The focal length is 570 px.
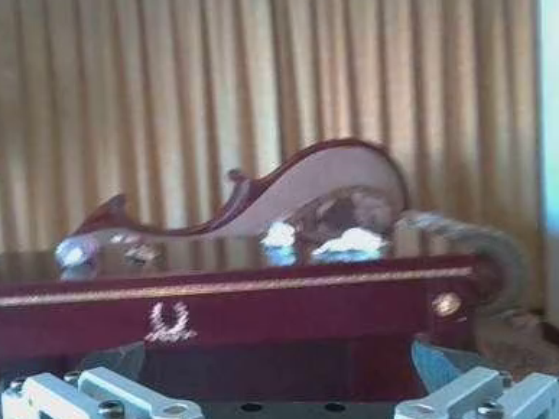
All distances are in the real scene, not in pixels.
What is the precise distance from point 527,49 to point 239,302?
2.81m

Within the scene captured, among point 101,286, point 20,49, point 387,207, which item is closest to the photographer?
point 101,286

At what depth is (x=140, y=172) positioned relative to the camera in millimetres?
3188

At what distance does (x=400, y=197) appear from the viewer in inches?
106.19

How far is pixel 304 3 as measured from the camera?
318.0cm

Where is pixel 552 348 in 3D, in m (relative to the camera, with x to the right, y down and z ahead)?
(1.300, 0.667, 2.729)

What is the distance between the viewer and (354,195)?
2.45 meters

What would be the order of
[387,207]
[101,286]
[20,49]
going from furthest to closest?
[20,49], [387,207], [101,286]

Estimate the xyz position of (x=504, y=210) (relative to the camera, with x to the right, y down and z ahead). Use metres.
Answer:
(1.290, 0.006, 3.301)

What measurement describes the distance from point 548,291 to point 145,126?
2.30 meters

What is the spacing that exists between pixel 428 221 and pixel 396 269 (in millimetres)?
1170

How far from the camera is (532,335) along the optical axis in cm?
292.4

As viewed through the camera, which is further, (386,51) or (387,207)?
(386,51)

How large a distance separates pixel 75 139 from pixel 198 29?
0.93 meters

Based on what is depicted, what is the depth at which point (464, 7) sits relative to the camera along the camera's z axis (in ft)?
10.54

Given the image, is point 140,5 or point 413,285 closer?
point 413,285

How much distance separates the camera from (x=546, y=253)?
288.5cm

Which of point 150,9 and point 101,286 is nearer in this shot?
point 101,286

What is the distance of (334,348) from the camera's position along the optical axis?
5.038ft

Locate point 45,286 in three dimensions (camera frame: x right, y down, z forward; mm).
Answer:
(-461, 152, 1086)

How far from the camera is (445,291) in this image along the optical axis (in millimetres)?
1112

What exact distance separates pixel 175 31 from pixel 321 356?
222.6 centimetres

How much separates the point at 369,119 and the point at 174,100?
1.11 meters
